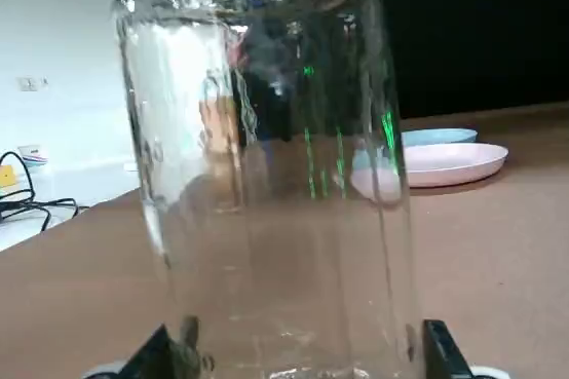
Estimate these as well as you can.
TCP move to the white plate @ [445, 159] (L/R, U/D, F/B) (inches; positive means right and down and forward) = [+6.3, -2.0, +15.9]
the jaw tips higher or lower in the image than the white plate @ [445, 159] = lower
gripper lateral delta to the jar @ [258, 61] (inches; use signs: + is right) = -0.3
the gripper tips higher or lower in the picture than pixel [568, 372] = higher
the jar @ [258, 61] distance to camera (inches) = 3.9
